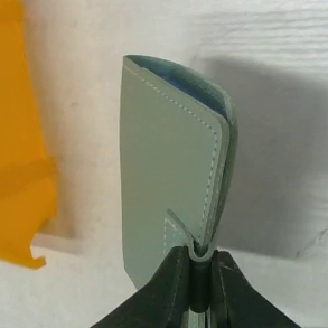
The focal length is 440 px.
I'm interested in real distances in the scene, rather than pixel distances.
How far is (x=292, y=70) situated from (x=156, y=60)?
59 mm

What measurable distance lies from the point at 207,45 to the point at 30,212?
0.143 metres

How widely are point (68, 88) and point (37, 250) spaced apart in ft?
0.390

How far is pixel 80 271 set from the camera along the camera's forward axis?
0.290 meters

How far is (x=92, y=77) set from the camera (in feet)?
0.809

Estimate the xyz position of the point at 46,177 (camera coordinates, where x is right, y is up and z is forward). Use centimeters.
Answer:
(-7.0, -0.9, 27.3)

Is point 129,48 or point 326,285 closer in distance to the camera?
point 326,285

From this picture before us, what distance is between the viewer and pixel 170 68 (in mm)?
159

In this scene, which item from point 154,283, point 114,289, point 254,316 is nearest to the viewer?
point 254,316

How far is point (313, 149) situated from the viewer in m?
0.186

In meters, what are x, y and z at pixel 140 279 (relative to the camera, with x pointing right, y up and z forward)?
(-0.010, -0.051, 0.192)

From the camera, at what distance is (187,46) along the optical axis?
210mm

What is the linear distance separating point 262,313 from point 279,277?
0.131 meters

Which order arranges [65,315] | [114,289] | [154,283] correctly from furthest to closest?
[65,315] > [114,289] > [154,283]

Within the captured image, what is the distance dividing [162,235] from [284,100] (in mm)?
80

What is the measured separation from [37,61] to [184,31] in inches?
3.90

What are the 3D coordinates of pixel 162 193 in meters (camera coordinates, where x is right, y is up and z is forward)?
(0.000, -0.011, 0.157)

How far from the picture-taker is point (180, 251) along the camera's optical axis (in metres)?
0.136

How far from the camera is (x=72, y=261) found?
0.292m

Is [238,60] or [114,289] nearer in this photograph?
[238,60]

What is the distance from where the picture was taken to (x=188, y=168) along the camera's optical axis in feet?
0.456

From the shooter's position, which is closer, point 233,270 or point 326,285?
point 233,270

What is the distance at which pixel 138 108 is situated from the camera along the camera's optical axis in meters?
0.170
